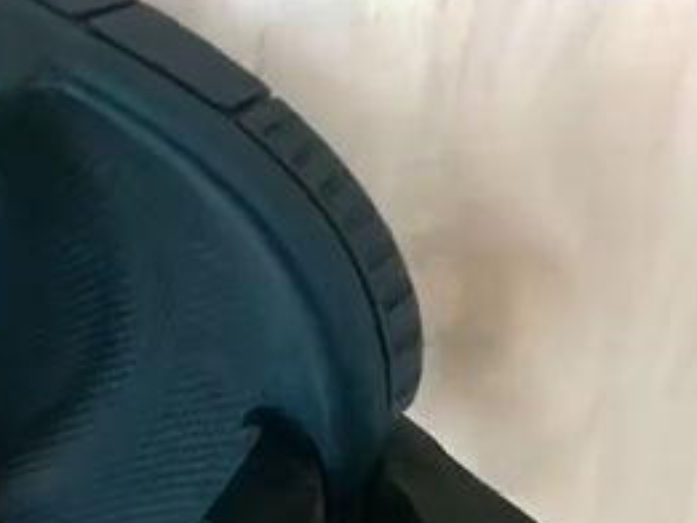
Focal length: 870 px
camera to the point at (332, 249) distance pls
Give it in m. No need to be exact. Leave out the unit. 0.09
camera to the point at (668, 70) distance pls
Give it in m. No need to be exact. Leave out the unit. 0.17
camera to the point at (457, 30) distance pls
Give it in m. No need to be exact. Leave out the unit. 0.17
camera to the point at (631, 497) distance pls
Give it in m. No need to be exact. Leave out the unit. 0.18
camera to the point at (636, 268) distance pls
Give it in m. No need to be exact. Leave out the unit. 0.17
camera to the point at (239, 209) distance pls
Give it in m. No need to be exact. Leave out the unit. 0.08
Find the depth of the point at (540, 116). Give it in m. No need to be exact. Leave out the unit. 0.17
Find the distance between the point at (457, 30) and the point at (668, 70). Give it in m. No need to be exact. Leave out the unit. 0.04
